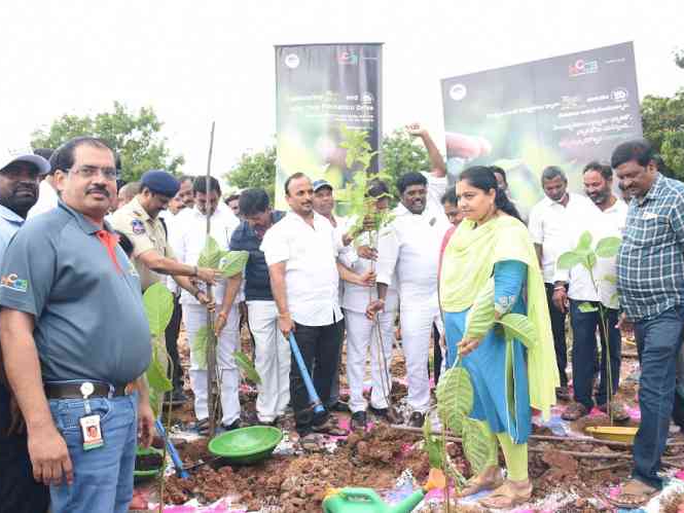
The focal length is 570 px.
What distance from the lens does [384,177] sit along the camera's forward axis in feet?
12.7

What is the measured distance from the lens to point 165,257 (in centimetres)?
385

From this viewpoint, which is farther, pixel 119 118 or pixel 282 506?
pixel 119 118

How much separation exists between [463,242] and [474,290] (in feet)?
0.91

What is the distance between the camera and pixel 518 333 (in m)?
2.72

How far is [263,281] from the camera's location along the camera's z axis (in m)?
4.38

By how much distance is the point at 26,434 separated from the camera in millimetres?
2231

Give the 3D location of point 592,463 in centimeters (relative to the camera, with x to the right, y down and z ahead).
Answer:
(152, 125, 340)

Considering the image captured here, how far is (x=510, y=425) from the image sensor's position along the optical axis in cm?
292

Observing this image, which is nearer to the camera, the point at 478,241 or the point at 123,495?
the point at 123,495

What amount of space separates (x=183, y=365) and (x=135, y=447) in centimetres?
423

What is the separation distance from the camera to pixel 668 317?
2999 millimetres

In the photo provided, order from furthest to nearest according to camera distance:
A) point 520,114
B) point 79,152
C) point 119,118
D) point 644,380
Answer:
1. point 119,118
2. point 520,114
3. point 644,380
4. point 79,152

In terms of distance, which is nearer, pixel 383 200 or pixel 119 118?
pixel 383 200

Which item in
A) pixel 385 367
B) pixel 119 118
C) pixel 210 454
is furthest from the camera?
pixel 119 118

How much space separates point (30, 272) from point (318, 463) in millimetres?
2253

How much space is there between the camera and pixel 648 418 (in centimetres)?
295

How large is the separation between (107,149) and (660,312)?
282 cm

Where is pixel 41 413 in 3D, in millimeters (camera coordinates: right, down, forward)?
(-896, 469, 1715)

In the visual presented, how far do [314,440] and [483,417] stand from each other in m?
1.45

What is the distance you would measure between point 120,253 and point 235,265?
1758mm

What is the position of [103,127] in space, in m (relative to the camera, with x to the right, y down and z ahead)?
(-8.97, -4.83, 21.57)

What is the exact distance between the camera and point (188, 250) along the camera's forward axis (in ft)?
15.4
